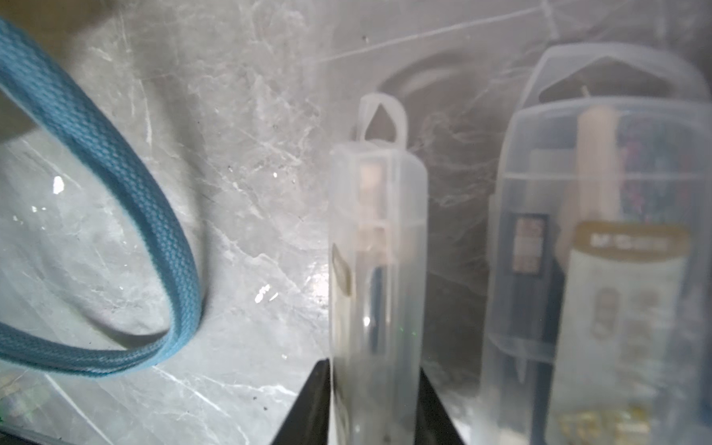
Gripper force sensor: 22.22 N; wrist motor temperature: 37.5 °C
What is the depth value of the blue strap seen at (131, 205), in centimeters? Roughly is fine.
10 cm.

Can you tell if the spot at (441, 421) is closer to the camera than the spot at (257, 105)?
Yes.

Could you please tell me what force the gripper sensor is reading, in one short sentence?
The gripper force sensor is reading 22.22 N.

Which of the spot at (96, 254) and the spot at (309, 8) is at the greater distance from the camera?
The spot at (96, 254).

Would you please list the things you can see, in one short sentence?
I can see two translucent plastic cases with small items inside, a blue strap, dark gripper fingers and a grey marbled surface.

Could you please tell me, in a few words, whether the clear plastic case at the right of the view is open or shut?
It is shut

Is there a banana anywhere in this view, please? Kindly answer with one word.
No

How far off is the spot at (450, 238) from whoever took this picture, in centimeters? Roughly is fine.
9 cm.

